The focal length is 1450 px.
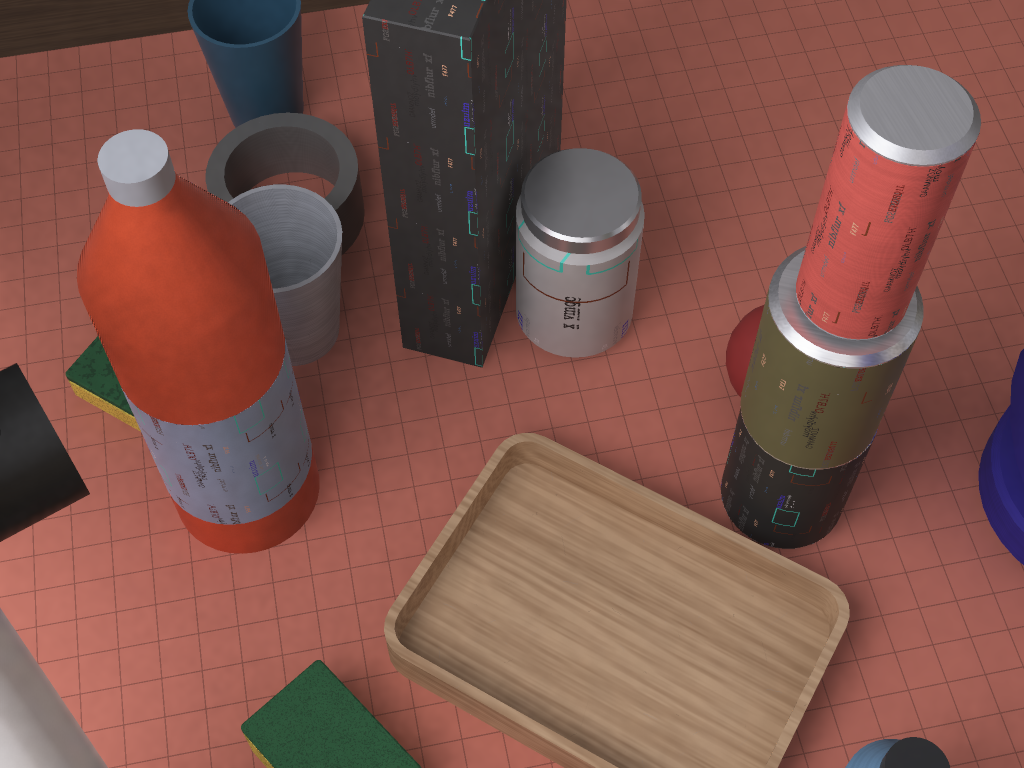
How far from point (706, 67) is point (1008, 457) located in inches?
14.89

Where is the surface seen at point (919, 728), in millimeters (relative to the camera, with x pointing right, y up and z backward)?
(227, -192, -807)

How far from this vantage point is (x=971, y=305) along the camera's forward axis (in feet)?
3.13

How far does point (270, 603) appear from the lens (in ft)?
2.78

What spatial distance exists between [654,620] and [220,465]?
0.26m

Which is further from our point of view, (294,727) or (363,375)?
(363,375)

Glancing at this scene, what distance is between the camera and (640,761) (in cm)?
79.4

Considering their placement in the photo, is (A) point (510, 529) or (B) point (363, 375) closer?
(A) point (510, 529)

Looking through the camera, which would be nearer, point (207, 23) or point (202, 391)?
point (202, 391)

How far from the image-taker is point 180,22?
2257mm

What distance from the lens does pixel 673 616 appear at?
2.750 ft

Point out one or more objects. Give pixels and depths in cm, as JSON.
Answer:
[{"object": "can", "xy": [819, 379], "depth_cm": 69.0}, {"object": "cup", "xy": [253, 66], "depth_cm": 95.5}]

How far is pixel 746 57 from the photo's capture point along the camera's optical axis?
1.07 m

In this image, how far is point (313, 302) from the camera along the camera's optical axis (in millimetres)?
867

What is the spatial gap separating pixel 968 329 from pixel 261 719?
0.51 meters

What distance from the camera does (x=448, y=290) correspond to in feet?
2.84

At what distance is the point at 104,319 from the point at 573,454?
306 mm

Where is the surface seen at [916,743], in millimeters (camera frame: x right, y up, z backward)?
(187, -167, -670)
